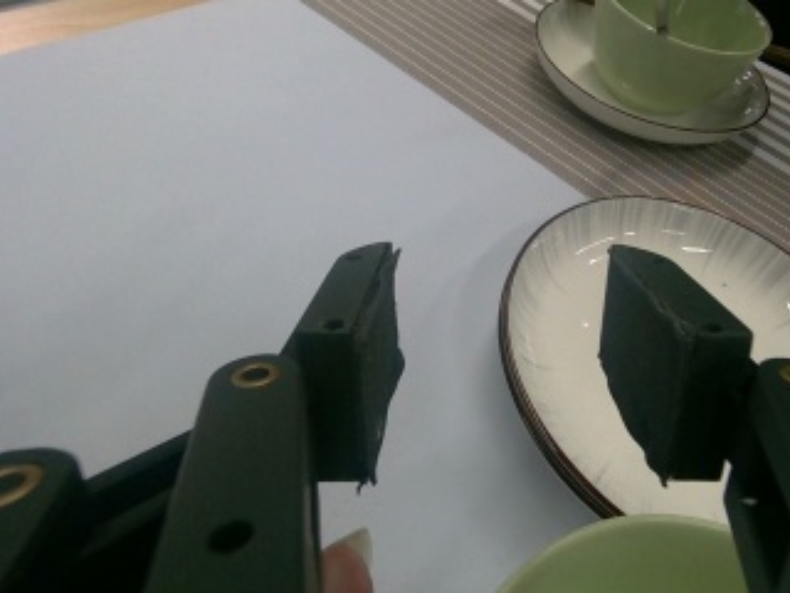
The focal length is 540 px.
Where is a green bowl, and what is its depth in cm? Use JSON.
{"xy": [635, 552], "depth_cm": 13.1}
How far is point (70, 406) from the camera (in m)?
0.201
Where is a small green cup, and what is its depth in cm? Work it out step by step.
Position in the image: (667, 67)
Edges: (596, 56), (759, 56)
Span in pixels = 759 - 596 = 163 px
Actual span ≈ 10.2 cm
Distance = focal length · actual span / span in pixels = 540 · 10.2 / 163 = 33.8 cm
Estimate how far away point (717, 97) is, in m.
0.396
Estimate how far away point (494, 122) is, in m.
0.359
